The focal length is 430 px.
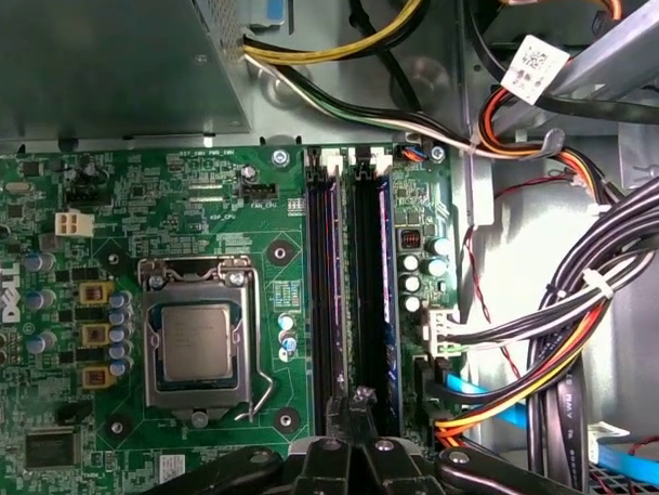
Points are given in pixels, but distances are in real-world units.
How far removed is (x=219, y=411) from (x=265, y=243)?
0.077m

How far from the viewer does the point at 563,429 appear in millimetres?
144

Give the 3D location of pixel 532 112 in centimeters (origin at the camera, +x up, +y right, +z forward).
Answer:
(4.9, 7.4, 15.7)

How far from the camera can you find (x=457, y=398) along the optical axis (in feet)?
0.526

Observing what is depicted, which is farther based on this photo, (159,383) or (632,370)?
(632,370)

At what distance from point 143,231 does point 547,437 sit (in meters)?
0.181

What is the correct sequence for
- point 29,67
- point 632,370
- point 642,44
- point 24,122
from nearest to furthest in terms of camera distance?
point 642,44 → point 29,67 → point 24,122 → point 632,370

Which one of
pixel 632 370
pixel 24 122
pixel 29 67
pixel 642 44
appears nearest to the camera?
pixel 642 44

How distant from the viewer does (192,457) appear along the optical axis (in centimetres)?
18.9

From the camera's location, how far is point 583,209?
0.717ft

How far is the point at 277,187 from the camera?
0.635 feet

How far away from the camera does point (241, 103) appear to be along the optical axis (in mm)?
172

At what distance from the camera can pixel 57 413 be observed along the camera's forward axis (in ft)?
0.611

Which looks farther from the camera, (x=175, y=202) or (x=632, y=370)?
(x=632, y=370)

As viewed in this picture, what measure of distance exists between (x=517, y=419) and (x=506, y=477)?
75mm

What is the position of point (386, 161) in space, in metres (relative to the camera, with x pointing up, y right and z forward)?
(0.035, 0.023, 0.176)

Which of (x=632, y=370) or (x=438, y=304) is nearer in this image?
(x=438, y=304)

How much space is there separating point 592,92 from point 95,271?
204mm

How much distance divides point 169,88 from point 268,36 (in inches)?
3.19

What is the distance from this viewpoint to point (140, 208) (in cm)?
19.3

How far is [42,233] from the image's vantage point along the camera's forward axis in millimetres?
190

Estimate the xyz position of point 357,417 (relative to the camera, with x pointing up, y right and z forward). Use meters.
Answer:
(-0.054, 0.009, 0.135)

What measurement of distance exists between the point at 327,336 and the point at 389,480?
10.4 centimetres
